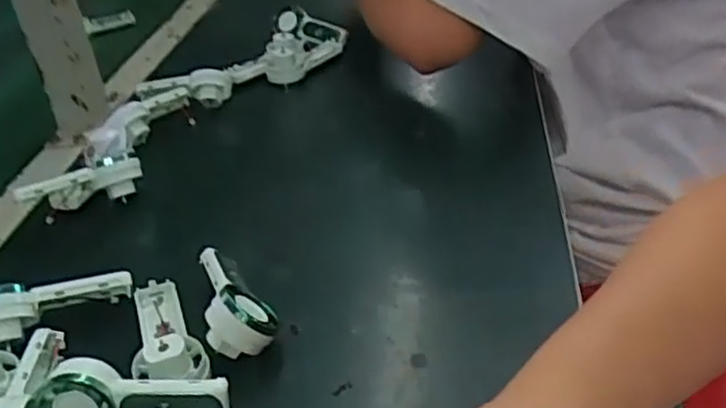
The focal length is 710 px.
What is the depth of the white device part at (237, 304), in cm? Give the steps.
Opposite edges: (199, 255), (269, 344)
True span ≈ 6.6 cm
Span in the image = √((269 − 199)² + (344 − 255)²) = 113 px
Distance from the camera = focal length × true span / span in the image = 710 × 6.6 / 113 = 41.5 cm
